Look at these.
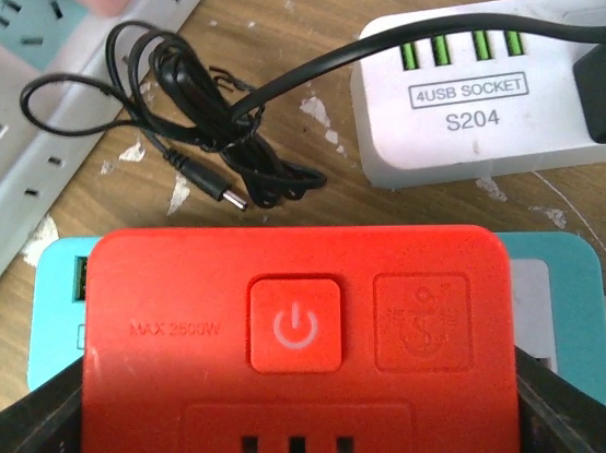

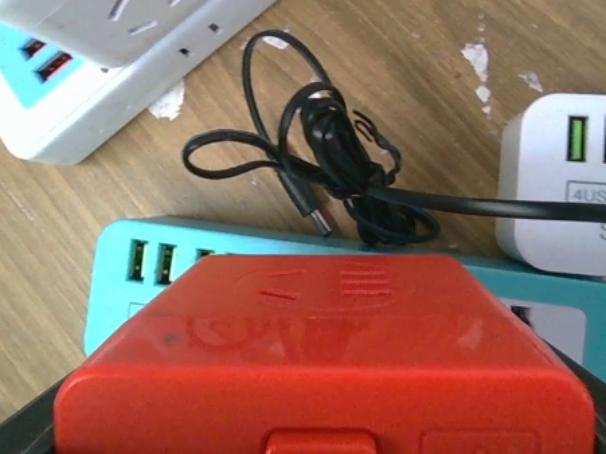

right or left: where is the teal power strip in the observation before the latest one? Right.
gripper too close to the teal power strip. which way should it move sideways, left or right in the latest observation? Left.
